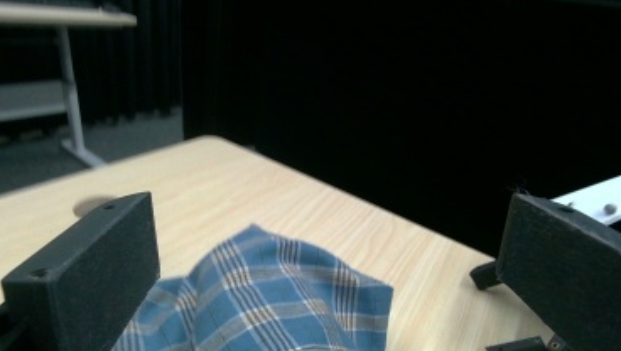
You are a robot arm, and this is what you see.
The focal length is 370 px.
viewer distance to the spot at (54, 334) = 5.8 cm.
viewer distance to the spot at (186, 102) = 164.6 cm.
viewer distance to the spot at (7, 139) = 192.9 cm.
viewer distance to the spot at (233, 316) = 19.0 cm.
